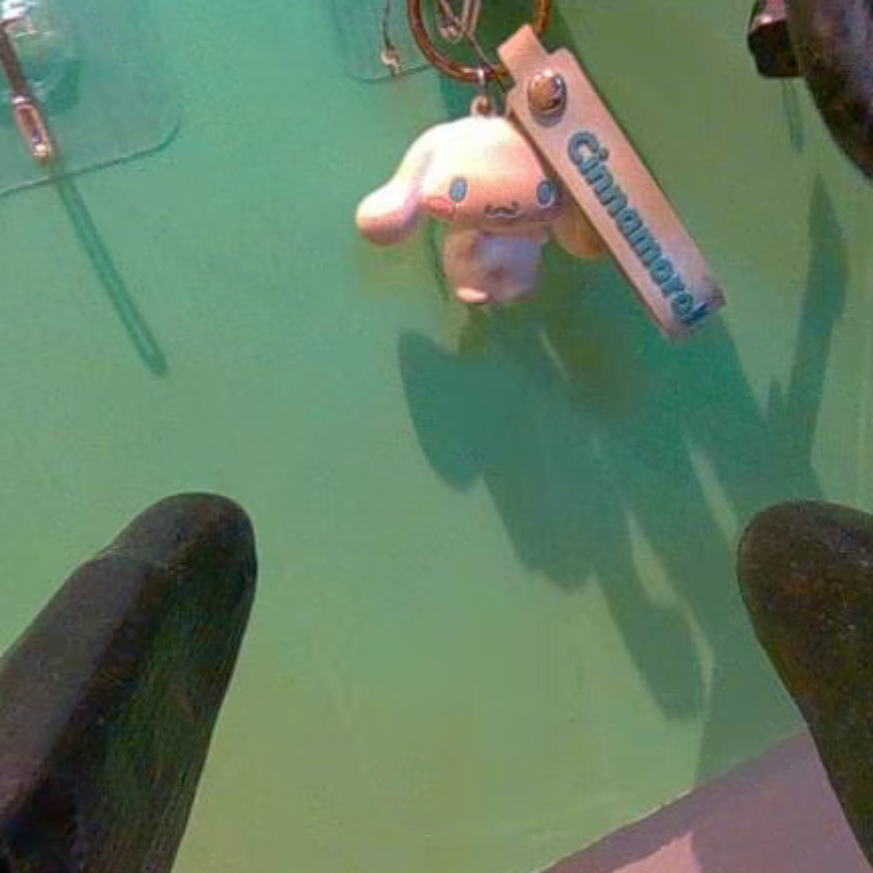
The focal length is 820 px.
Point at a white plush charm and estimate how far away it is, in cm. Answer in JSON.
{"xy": [472, 172], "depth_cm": 17.2}
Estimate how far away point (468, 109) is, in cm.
19.1
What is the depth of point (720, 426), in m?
0.262
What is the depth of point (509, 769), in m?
0.297
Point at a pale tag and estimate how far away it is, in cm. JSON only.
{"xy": [563, 115], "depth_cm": 15.6}
